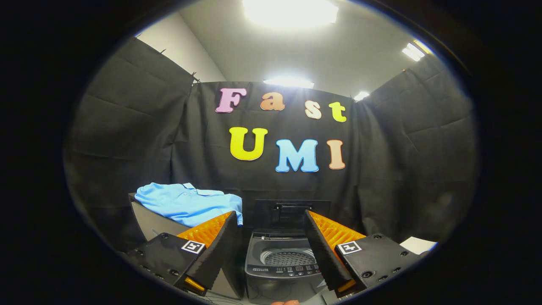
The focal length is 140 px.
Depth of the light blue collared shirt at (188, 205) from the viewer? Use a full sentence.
The light blue collared shirt at (188, 205) lies at roughly 1.1 ft from the camera.
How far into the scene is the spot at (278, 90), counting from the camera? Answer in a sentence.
The distance between the camera and the spot at (278, 90) comes out to 4.1 ft.
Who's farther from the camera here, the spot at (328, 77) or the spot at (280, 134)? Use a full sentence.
Out of the spot at (328, 77) and the spot at (280, 134), the one further from the camera is the spot at (328, 77).
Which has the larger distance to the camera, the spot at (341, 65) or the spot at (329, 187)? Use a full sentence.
Between the spot at (341, 65) and the spot at (329, 187), the greater distance from the camera belongs to the spot at (341, 65).
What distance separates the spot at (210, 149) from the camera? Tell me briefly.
The spot at (210, 149) sits 3.4 ft from the camera.
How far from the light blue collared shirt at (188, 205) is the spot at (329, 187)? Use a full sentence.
A string stretched from the spot at (329, 187) to the light blue collared shirt at (188, 205) would measure 3.5 ft.
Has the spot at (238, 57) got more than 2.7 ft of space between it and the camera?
yes
